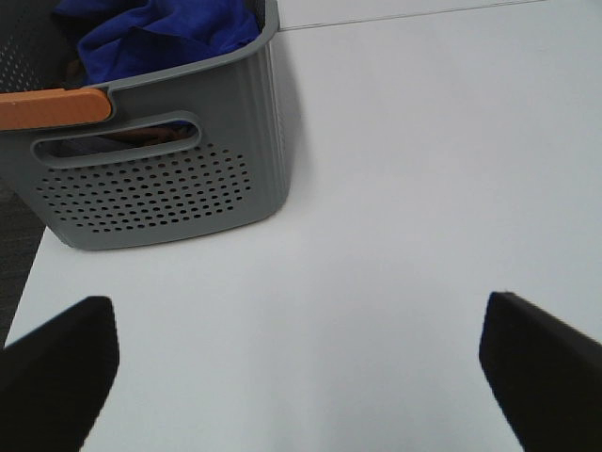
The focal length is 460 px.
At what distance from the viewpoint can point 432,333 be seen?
374mm

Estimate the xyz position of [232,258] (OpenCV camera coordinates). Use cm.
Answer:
(-6.3, 5.0, 43.7)

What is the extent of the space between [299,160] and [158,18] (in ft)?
0.763

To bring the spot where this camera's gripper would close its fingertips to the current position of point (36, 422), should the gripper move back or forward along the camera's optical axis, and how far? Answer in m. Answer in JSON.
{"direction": "back", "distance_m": 0.035}

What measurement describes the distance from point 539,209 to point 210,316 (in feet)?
1.055

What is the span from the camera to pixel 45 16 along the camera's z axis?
1.762ft

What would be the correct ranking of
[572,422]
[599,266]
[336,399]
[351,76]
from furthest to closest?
[351,76], [599,266], [336,399], [572,422]

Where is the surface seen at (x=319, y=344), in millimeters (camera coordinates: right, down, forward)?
(16, 112, 376)

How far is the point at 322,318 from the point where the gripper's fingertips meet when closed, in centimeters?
27.7

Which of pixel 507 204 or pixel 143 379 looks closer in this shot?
pixel 143 379

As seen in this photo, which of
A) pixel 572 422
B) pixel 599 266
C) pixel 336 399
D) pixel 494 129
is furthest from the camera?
pixel 494 129

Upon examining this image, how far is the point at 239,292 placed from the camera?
41.3 centimetres

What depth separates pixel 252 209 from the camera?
17.31 inches

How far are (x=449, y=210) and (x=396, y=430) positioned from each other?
21.1 cm

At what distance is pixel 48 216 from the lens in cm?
40.4

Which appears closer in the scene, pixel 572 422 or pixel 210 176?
pixel 572 422

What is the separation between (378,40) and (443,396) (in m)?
0.488

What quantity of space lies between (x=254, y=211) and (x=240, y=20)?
0.266m

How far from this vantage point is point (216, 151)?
0.370 m

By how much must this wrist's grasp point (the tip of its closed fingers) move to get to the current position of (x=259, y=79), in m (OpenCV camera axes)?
(-0.029, -0.123, 0.216)

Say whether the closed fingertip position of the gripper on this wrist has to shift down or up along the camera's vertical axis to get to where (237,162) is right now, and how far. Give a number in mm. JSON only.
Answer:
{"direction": "up", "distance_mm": 68}

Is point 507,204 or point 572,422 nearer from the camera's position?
point 572,422

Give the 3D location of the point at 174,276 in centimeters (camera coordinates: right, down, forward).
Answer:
(-11.5, 6.5, 42.9)

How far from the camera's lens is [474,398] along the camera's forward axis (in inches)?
13.37

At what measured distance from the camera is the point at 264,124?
37.1 cm

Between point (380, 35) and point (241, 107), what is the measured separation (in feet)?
1.304

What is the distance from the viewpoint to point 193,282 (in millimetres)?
424
